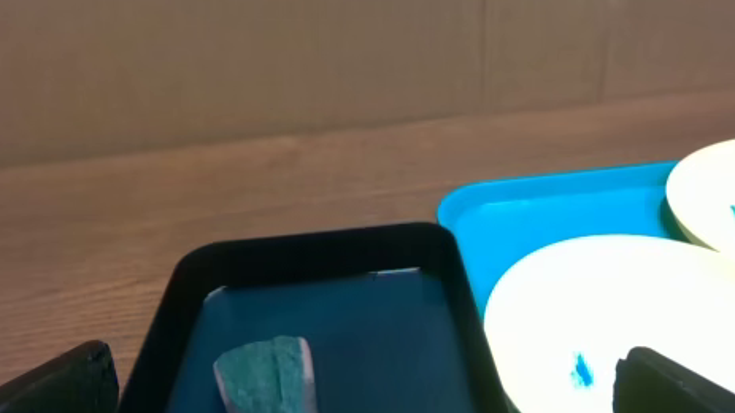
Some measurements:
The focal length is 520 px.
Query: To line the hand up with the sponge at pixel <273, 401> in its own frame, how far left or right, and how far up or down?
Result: 0.047 m to the left / 0.139 m down
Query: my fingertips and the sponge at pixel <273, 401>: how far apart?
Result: 0.187 m
